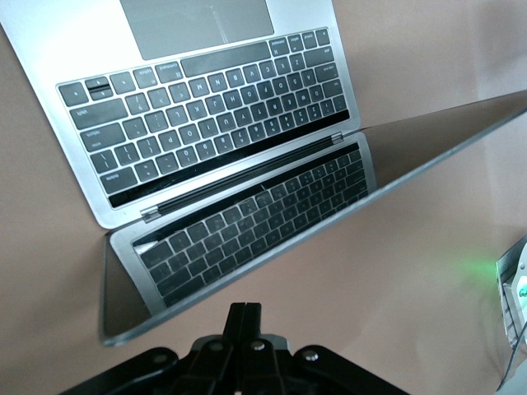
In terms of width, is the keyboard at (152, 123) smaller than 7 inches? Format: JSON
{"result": true}
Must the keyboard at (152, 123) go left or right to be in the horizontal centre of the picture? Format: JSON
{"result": "right"}
